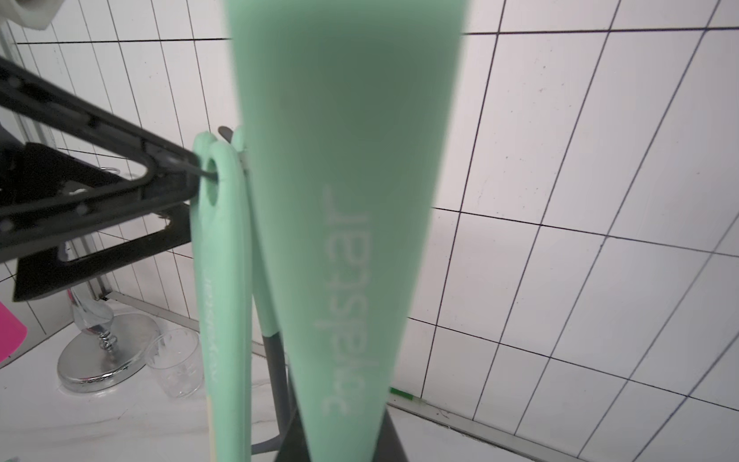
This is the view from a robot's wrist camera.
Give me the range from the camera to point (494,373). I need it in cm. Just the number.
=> 42.8
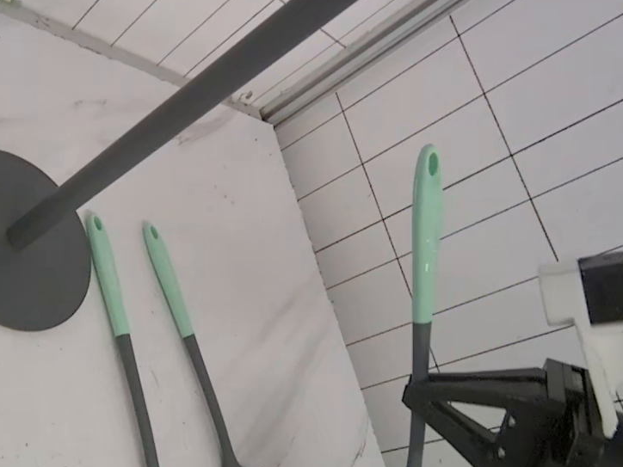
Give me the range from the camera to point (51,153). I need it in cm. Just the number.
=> 46.5
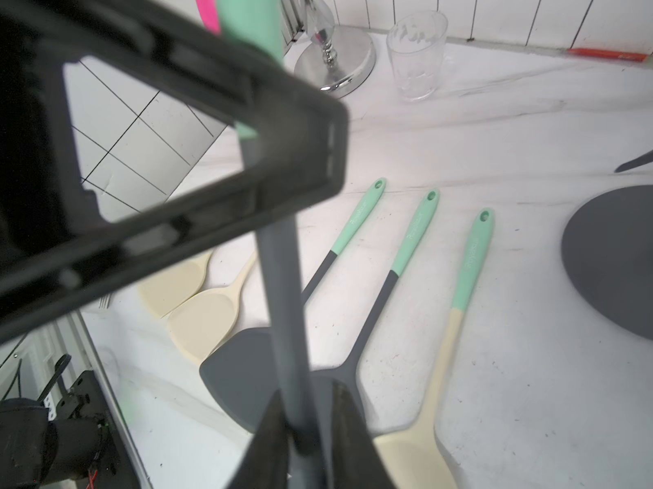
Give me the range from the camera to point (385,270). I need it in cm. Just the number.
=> 33.2
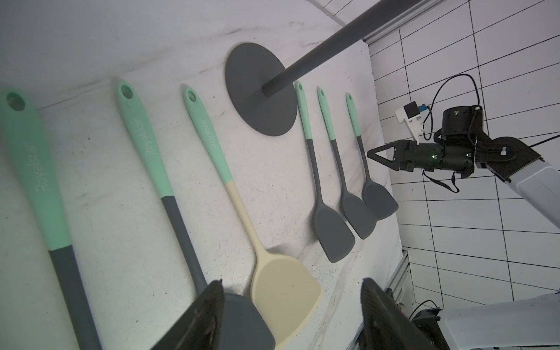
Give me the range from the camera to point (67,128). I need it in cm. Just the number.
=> 16.1
